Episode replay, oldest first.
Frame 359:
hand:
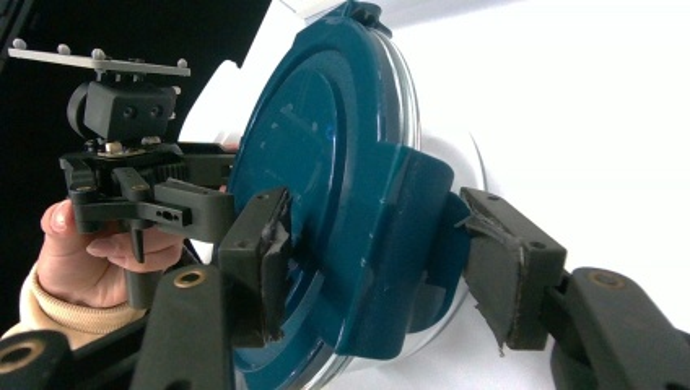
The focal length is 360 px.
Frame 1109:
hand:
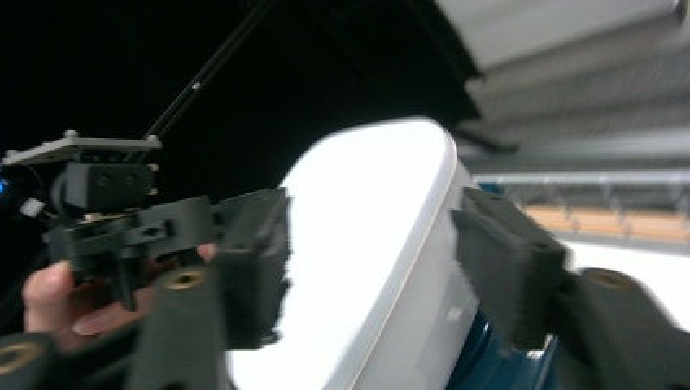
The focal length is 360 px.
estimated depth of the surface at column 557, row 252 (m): 0.071
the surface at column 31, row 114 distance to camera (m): 0.871
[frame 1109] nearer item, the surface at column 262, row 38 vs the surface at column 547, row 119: surface at column 262, row 38
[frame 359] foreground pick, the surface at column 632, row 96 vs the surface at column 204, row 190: surface at column 632, row 96
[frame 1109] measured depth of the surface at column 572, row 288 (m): 0.070
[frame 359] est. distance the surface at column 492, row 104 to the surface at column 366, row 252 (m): 0.125
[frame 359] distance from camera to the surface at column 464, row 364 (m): 0.137
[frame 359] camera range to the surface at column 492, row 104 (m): 0.168
